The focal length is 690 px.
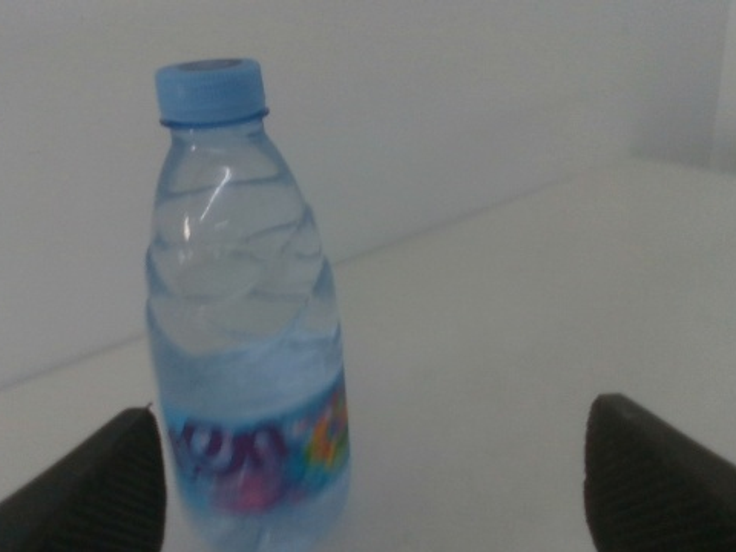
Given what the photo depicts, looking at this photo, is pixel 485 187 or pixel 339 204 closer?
pixel 339 204

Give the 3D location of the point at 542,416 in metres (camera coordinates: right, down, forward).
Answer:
(0.080, 0.064, 0.322)

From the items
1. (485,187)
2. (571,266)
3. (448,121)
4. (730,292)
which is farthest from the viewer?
(485,187)

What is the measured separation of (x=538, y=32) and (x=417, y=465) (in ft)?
1.237

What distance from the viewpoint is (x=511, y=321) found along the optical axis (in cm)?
40.4

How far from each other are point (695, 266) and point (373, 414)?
9.36 inches

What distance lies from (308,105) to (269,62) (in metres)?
0.039

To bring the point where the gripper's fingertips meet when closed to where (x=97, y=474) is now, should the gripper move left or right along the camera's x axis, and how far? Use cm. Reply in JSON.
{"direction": "left", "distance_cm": 3.7}

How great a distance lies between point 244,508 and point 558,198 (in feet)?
1.329

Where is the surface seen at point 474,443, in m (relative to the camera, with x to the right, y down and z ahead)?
(0.047, 0.074, 0.310)

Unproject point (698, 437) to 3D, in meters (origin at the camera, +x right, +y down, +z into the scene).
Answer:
(0.139, 0.068, 0.299)

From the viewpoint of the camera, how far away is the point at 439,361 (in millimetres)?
373

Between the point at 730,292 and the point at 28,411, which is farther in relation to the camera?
the point at 730,292

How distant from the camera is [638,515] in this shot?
101mm

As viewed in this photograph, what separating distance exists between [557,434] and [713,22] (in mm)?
538

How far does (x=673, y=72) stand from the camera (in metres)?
0.662

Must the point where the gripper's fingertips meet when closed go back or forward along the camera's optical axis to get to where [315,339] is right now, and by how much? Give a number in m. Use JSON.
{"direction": "forward", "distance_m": 0.120}

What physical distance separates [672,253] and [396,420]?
0.788ft

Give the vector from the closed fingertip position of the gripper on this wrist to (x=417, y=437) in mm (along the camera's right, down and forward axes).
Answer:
(22, 43, 198)

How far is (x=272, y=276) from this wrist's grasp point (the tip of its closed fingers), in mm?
109

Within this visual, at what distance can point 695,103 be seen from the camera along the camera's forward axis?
27.55 inches

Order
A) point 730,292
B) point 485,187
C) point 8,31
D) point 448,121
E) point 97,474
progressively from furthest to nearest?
1. point 485,187
2. point 448,121
3. point 730,292
4. point 8,31
5. point 97,474

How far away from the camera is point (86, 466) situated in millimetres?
94

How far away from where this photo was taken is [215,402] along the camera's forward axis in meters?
0.233

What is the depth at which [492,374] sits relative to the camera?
1.169ft

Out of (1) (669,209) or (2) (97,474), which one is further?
(1) (669,209)

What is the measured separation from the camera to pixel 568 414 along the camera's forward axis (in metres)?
0.322
